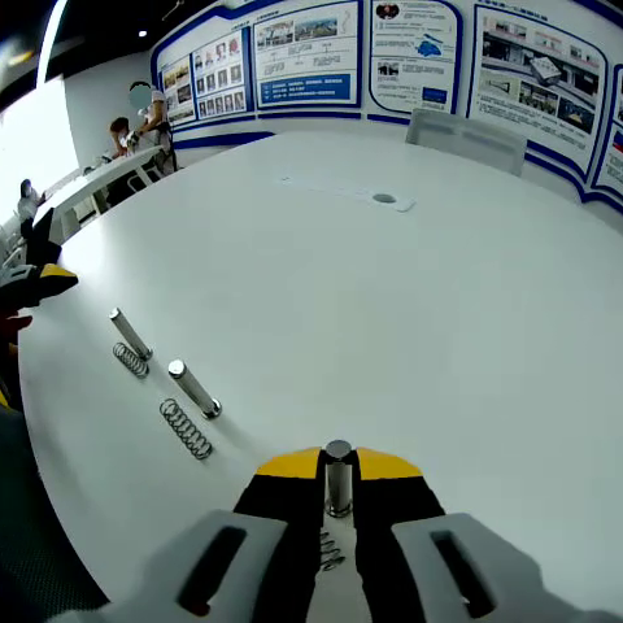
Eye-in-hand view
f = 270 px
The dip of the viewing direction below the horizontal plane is 46 deg.
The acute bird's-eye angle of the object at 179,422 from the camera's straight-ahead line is 46 deg.
